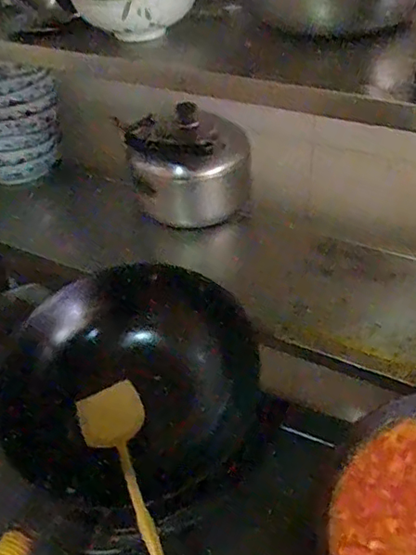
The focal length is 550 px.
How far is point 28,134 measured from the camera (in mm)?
1262

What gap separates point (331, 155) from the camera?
44.67 inches

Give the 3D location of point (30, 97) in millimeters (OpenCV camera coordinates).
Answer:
(-391, -395, 1215)

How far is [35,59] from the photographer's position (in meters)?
1.158

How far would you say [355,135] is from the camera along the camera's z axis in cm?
110.3

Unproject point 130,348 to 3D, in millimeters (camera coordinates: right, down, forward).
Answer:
(-105, 96, 746)

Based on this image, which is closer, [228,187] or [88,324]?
[88,324]

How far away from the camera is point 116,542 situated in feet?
2.121

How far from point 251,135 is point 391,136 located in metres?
0.277

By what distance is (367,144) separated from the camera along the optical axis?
1.104 metres

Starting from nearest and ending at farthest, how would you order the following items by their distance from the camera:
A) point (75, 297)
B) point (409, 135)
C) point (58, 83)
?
point (75, 297) < point (409, 135) < point (58, 83)

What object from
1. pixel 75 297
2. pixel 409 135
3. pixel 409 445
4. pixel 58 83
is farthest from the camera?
pixel 58 83

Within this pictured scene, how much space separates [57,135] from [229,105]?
1.467ft

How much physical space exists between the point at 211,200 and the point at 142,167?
0.518ft

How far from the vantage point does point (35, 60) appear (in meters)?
1.159

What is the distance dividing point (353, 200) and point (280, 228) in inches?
6.41

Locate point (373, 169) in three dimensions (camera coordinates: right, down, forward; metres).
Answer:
(0.339, -0.221, 1.124)

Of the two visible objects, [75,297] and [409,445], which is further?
[75,297]

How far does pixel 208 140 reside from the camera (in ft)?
3.668

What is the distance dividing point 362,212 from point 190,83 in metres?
0.442

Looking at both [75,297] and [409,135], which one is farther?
[409,135]

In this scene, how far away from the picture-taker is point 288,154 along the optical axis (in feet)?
3.734

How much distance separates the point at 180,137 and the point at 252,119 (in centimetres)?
14.9
